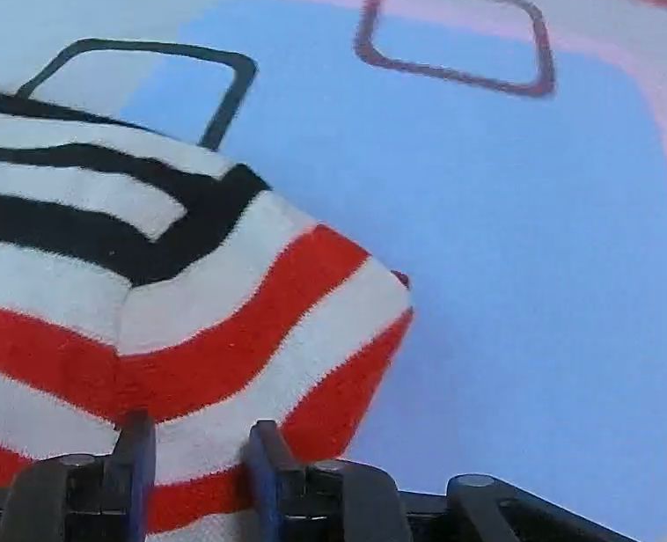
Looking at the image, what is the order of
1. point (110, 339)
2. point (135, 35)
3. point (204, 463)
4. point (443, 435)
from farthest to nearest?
1. point (135, 35)
2. point (443, 435)
3. point (110, 339)
4. point (204, 463)

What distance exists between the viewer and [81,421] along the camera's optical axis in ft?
0.428

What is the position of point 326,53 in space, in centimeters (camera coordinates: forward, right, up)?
(30.5, -0.1, 10.5)

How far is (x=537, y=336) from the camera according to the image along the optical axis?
0.207 meters

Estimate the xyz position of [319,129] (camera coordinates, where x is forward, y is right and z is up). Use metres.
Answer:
(0.266, -0.005, 0.058)

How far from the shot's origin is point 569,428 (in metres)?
0.185

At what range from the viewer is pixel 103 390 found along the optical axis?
0.139 m

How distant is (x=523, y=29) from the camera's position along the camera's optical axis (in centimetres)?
33.9

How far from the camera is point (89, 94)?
27.3cm

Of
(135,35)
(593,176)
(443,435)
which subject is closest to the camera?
(443,435)

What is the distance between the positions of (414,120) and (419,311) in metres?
0.102

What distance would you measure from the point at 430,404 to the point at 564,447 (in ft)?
0.142

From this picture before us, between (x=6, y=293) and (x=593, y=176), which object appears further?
(x=593, y=176)

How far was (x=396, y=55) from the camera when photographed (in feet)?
1.013

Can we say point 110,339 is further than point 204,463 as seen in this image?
Yes

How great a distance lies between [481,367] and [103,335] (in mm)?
113

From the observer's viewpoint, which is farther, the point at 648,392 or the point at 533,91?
the point at 533,91

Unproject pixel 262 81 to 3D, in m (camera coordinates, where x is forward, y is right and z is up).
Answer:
(0.285, -0.030, 0.085)

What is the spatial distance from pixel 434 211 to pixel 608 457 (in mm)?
108

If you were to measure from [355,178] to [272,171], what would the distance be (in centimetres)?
3.2

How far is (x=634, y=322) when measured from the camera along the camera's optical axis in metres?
0.212

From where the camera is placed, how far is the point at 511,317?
0.693ft

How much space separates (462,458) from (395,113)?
0.512 feet
